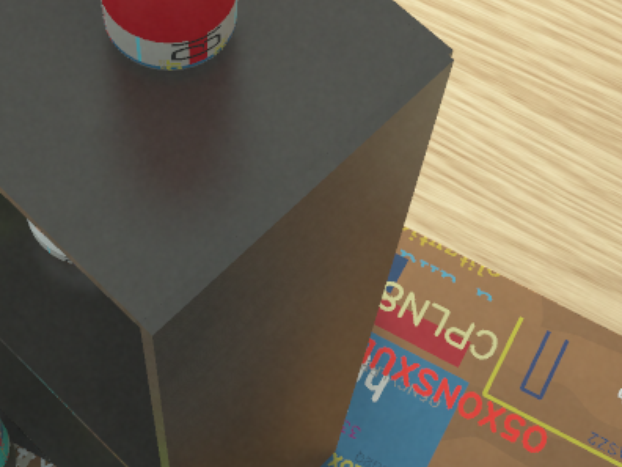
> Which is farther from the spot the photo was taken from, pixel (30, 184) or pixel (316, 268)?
Given pixel (30, 184) and pixel (316, 268), the farther one from the lens is pixel (316, 268).
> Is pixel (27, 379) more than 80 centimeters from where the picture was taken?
Yep.
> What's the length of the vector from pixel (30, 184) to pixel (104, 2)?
A straight line from pixel (30, 184) to pixel (104, 2) would be 7.4 centimeters long.
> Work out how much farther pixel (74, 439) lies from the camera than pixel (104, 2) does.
Taking pixel (104, 2) as the reference, pixel (74, 439) is farther away by 57.1 centimeters.
